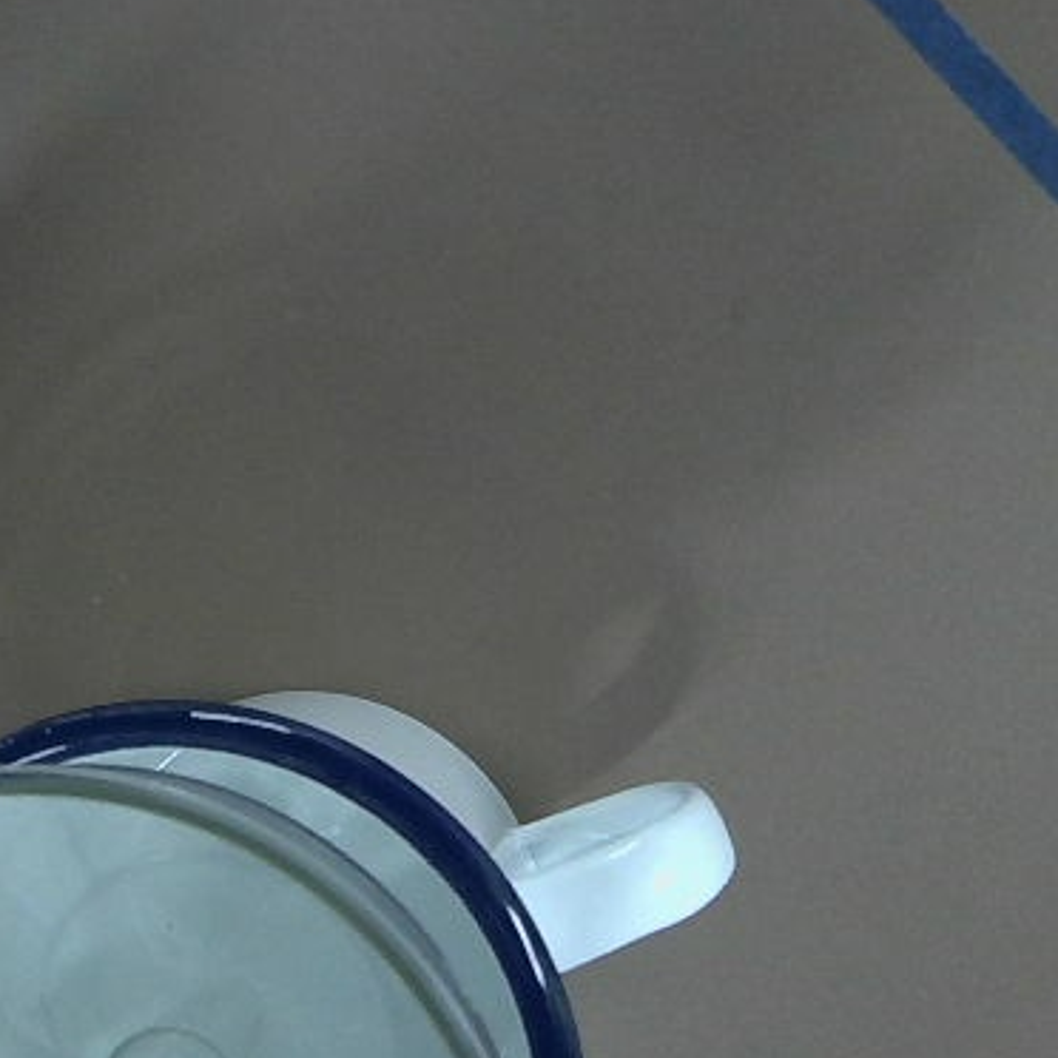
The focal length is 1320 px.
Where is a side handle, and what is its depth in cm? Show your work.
Pixel: (627, 866)
Endpoints: (594, 802), (652, 935)
Size in pixels = sqrt((652 - 594)^2 + (935 - 802)^2) = 145 px
Real size: about 2.2 cm
Depth = focal length * real size / size in pixels = 1320 * 2.2 / 145 = 20.0 cm
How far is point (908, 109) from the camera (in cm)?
26.4
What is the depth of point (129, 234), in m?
0.28
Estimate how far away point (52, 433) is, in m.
0.28
